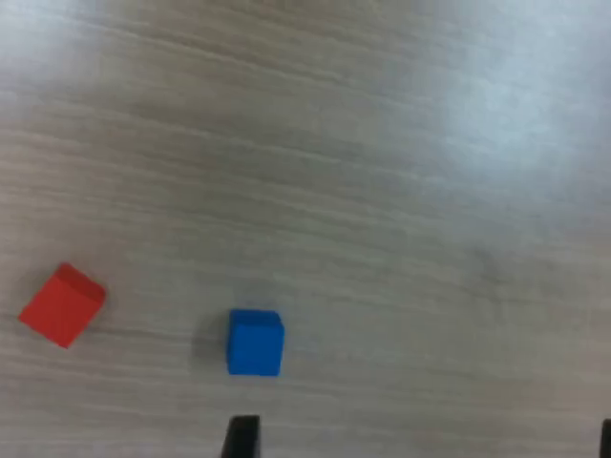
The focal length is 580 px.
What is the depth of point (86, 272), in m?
0.29
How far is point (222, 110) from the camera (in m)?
0.28
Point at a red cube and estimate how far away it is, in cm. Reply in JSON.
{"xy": [62, 309], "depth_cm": 26.1}
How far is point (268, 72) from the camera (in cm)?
28.6
